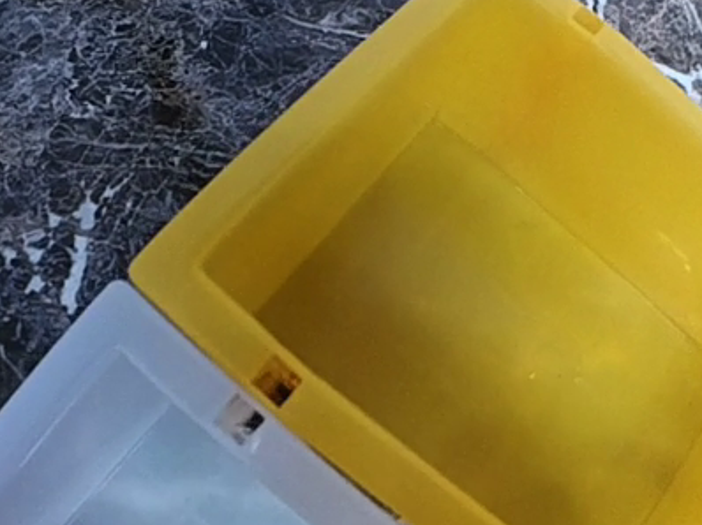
**Question:** Let me know the depth of pixel (254,249). Tell me briefly.
**Answer:** The camera is 14.1 cm from pixel (254,249).

**Question:** What's the camera depth reading for pixel (473,351)? Tell me briefly.
**Answer:** 18.7 cm from the camera.

**Question:** Tell which is farther away: pixel (260,81) or pixel (358,60). Tell me briefly.
**Answer:** My answer is pixel (260,81).

**Question:** is pixel (126,55) further away than 40 cm from cam
Yes or no?
**Answer:** no

**Question:** Please determine how far apart pixel (254,249) and pixel (260,81) are. Tell me briefly.
**Answer:** Around 9.3 cm, point to point.

**Question:** If I'm looking through this camera, how far away is pixel (92,168)? Tell me briefly.
**Answer:** Close to 19.6 cm.

**Question:** Say the depth of pixel (124,16). Tell me briefly.
**Answer:** Around 21.4 cm.

**Question:** Length of the straight line joining pixel (124,16) and pixel (473,351)? Tell me briefly.
**Answer:** Around 18.0 cm, point to point.

